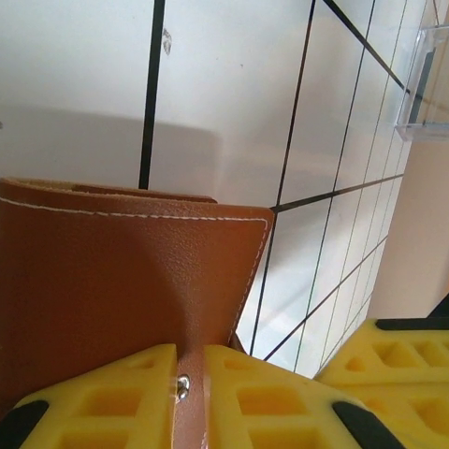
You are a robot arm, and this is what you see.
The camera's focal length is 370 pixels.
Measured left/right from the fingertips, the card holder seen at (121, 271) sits 0.6 in left.
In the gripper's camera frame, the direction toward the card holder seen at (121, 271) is up.
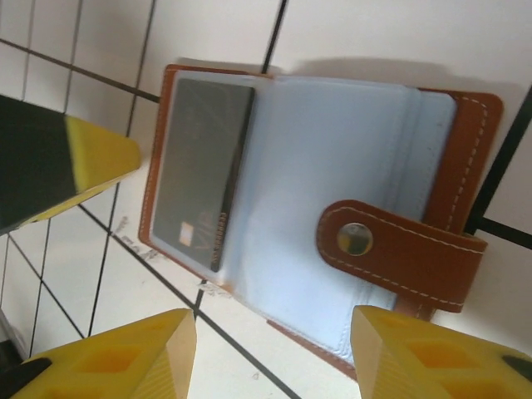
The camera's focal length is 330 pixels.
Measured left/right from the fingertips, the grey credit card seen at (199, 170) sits 1.3 in left.
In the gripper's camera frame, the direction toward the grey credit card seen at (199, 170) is up.
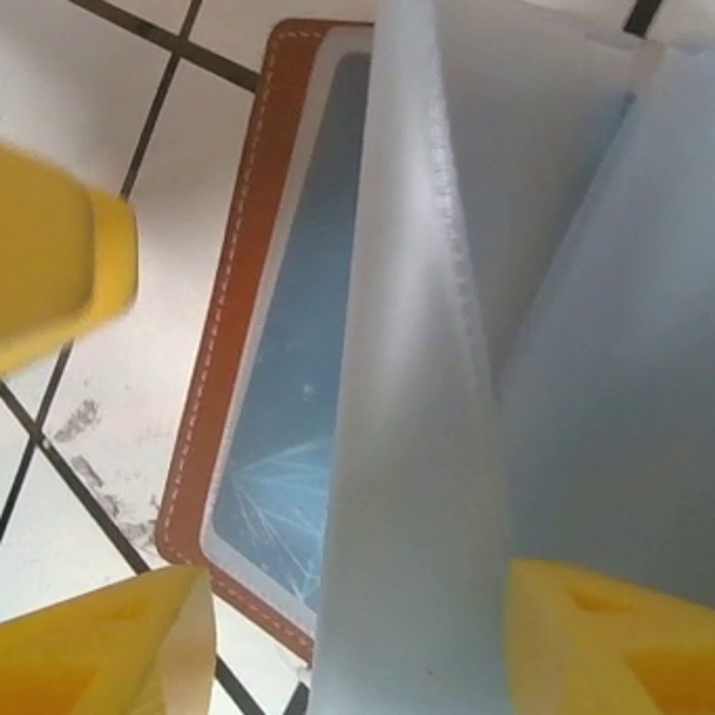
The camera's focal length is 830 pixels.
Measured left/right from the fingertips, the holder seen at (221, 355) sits 1.0 in left.
